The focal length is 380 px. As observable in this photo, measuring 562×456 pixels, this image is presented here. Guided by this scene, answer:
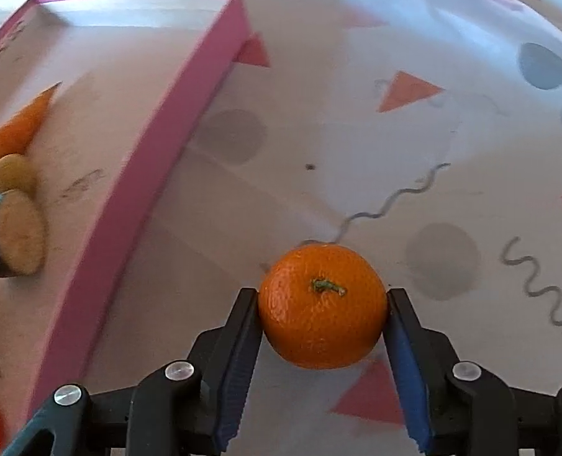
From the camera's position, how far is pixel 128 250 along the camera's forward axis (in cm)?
14.2

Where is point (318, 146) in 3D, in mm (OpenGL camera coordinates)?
(16, 34, -158)

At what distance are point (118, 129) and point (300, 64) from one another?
0.311 ft

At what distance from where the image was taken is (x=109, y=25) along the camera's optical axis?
20.3 cm

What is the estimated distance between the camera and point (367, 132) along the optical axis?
0.158 metres

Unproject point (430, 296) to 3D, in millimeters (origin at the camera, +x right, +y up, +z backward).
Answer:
(54, -26, -130)

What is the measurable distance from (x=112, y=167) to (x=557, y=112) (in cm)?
21.8

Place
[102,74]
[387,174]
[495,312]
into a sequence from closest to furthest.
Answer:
[495,312]
[387,174]
[102,74]

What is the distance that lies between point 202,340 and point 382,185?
0.094 meters

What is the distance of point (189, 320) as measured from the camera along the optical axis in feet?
0.443

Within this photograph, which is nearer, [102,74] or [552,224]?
[552,224]

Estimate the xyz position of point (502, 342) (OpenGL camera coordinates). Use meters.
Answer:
(0.080, -0.044, -0.120)

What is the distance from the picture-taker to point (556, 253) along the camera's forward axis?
129 millimetres

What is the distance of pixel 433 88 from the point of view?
16.4 cm

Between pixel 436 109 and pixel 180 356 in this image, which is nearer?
pixel 180 356

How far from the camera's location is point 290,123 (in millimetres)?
163

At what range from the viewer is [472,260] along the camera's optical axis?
5.24 inches

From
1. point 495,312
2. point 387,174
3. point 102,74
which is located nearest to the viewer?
point 495,312

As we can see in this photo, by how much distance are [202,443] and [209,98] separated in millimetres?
146

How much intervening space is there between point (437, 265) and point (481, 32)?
130 mm

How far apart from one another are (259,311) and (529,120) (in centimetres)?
15.3

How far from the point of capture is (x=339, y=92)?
168mm

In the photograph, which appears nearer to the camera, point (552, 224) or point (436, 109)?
point (552, 224)
